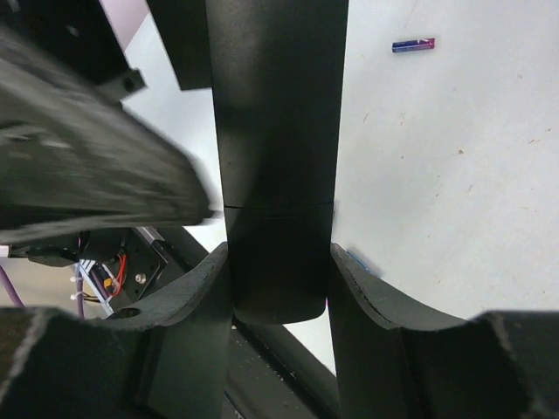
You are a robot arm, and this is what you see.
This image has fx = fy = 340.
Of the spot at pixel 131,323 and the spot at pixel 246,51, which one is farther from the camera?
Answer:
The spot at pixel 246,51
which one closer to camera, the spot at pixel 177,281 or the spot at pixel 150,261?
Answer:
The spot at pixel 177,281
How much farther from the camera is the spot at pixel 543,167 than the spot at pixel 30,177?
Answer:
19.9 cm
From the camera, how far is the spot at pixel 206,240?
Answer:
43.5 cm
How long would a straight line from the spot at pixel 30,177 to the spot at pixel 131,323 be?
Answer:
5.9 cm
